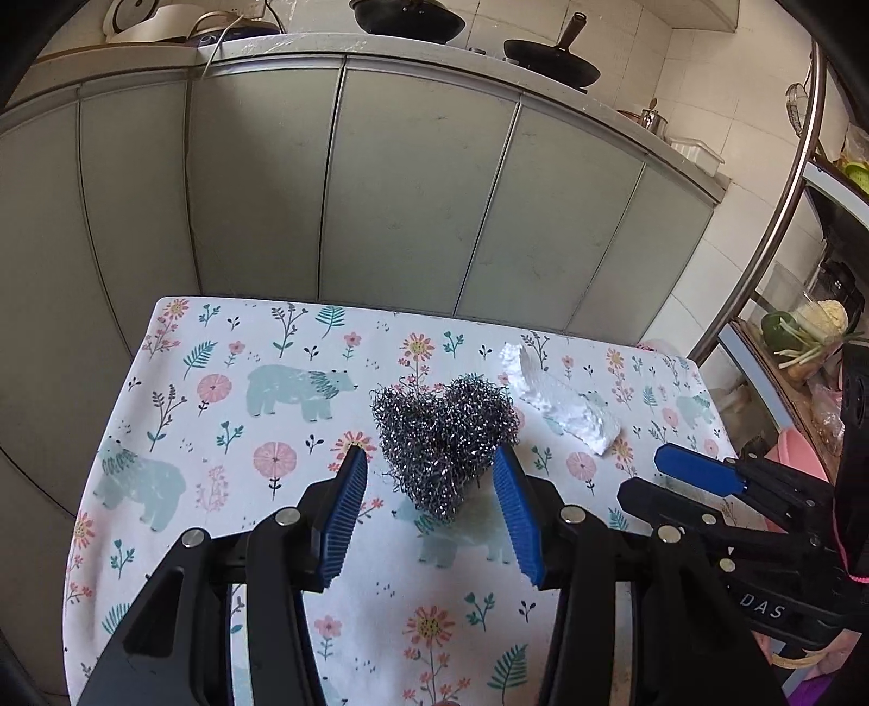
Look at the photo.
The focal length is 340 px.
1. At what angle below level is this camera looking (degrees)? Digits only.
43
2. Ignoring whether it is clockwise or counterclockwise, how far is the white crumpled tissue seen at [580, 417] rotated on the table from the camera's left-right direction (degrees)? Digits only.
37
